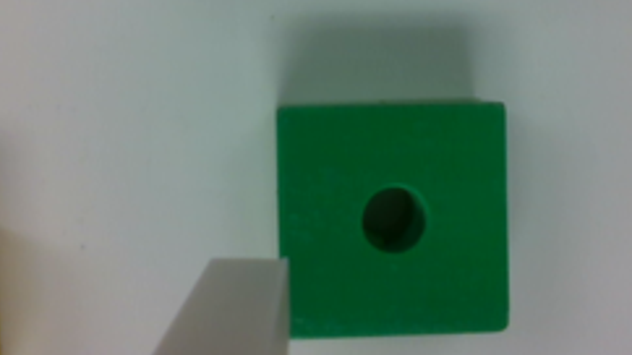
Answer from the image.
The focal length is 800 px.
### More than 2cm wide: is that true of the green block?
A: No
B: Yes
B

